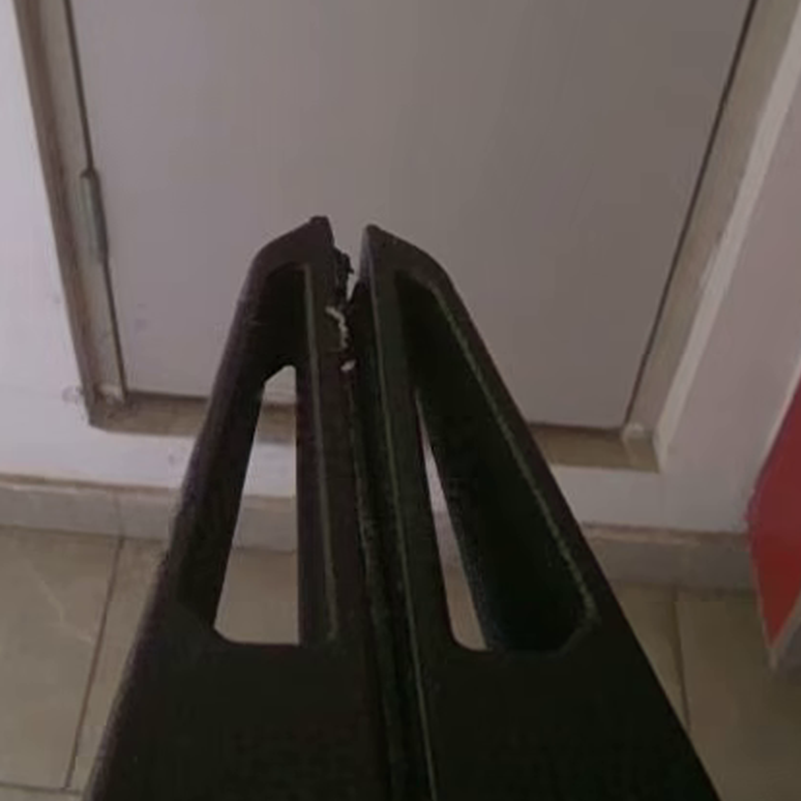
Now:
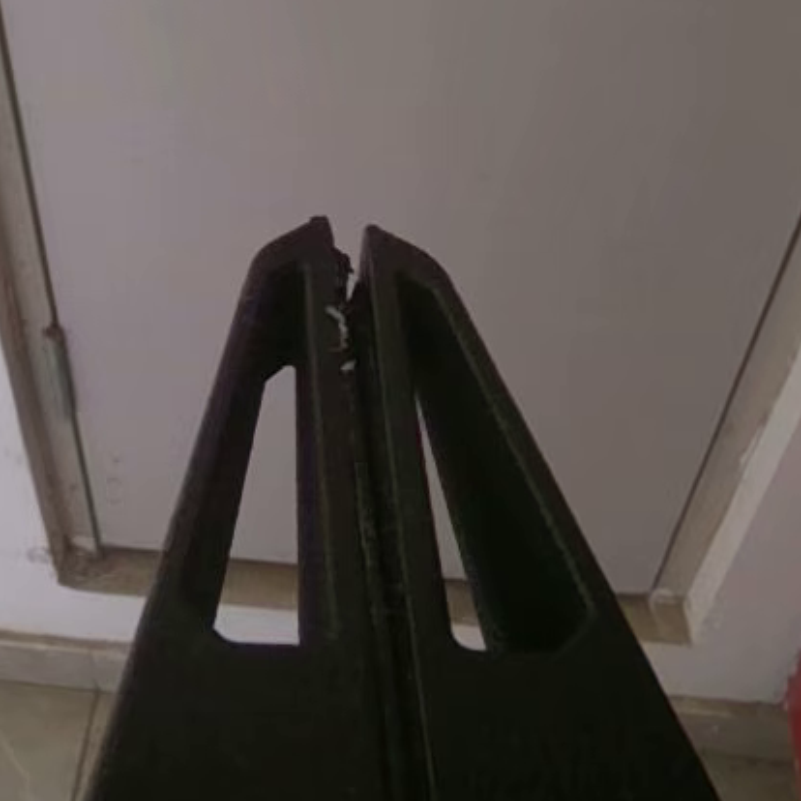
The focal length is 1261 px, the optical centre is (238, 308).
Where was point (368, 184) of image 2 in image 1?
[365, 21]
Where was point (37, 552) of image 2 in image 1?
[71, 392]
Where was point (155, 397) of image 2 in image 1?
[178, 237]
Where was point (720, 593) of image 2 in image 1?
[682, 417]
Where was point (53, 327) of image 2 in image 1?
[89, 171]
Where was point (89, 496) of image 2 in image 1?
[118, 343]
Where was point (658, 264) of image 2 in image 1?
[618, 93]
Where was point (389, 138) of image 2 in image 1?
out of view
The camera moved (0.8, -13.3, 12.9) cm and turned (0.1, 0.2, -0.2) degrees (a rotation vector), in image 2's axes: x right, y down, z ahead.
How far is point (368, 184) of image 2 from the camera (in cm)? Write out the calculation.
Same point in image 1: (365, 21)
Lens distortion: small
With the camera's turn undone = (365, 21) rotated by (-0.1, -0.2, 0.2) degrees = (362, 24)
Disparity in y = 24 - 184 = -160 px
Pixels from centre = 24 - 308 = -284 px
Depth = (focal length · move down - pixels from centre · move ahead) / disparity = (1261 · (-13.3) - (-284) · 12.9) / (-160) = (-16771.3 - (-3663.6)) / (-160) = -13107.7 / (-160) = 81.9 cm
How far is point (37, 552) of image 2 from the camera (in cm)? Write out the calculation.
Same point in image 1: (71, 392)
Lens distortion: small
With the camera's turn undone = (71, 392) rotated by (-0.1, -0.2, 0.2) degrees = (66, 394)
Disparity in y = 394 - 552 = -158 px
Pixels from centre = 394 - 308 = 86 px
Depth = (focal length · move down - pixels from centre · move ahead) / disparity = (1261 · (-13.3) - 86 · 12.9) / (-158) = (-16771.3 - 1109.4) / (-158) = -17880.7 / (-158) = 113.2 cm
